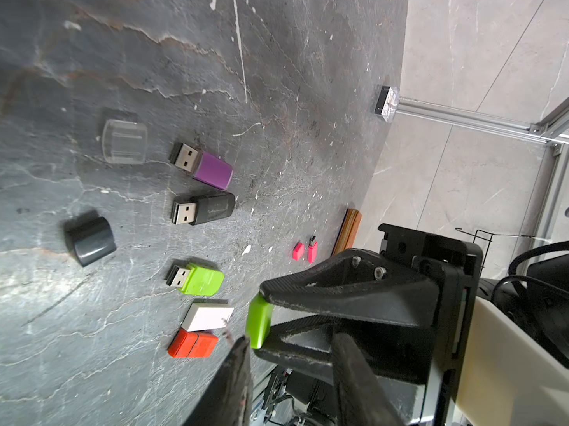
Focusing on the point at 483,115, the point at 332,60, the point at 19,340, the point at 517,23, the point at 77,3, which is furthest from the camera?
the point at 483,115

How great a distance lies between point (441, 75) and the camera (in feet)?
2.298

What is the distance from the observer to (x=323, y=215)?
1.475 ft

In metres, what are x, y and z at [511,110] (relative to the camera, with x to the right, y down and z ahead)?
(0.649, -0.276, 0.716)

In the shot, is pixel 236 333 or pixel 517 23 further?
pixel 517 23

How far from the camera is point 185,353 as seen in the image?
203 millimetres

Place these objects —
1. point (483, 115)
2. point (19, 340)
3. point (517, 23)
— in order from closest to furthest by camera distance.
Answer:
point (19, 340) → point (517, 23) → point (483, 115)

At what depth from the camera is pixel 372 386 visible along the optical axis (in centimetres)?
7.1

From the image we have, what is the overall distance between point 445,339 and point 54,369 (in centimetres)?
18.3

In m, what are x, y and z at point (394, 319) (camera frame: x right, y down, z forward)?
(0.051, 0.046, 0.120)

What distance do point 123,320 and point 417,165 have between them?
912 mm

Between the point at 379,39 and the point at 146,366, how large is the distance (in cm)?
49.1

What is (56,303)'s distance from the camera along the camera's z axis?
0.116 m

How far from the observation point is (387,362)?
127 mm

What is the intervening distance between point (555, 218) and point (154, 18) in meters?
0.985

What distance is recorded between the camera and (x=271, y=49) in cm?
18.3

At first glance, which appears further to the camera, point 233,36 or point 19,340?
point 233,36

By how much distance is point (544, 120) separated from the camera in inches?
27.64

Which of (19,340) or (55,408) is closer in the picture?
(19,340)

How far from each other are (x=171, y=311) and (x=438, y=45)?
2.525 feet

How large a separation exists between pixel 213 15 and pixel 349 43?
0.230 m

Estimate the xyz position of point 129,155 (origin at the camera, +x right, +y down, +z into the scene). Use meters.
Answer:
(-0.067, -0.024, 0.115)

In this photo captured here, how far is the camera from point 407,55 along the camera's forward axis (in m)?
0.679
